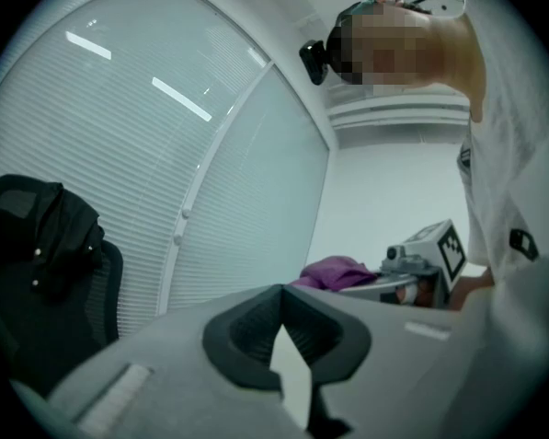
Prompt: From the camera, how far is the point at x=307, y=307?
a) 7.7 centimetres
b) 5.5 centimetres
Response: a)

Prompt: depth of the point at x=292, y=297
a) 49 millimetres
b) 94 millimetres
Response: b)

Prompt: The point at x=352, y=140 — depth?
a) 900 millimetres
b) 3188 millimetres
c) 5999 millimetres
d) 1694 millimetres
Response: d)

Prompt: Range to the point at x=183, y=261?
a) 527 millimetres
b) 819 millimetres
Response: a)

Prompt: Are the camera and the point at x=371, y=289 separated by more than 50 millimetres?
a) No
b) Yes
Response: b)

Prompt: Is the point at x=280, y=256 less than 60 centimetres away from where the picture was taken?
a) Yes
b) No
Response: b)

